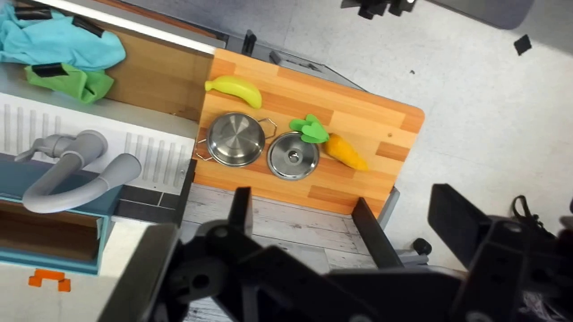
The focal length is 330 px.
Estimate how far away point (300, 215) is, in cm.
60.9
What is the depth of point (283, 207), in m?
0.618
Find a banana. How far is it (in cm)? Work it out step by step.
Location: (227, 84)
Edges: (213, 80), (261, 98)
Size in the image = √((261 - 213)² + (98 - 80)²) = 51 px
True size ≈ 8.0 cm
Distance from the camera = focal length × true size / size in the image = 330 × 8.0 / 51 = 51.8 cm
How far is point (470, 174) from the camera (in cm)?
128.0
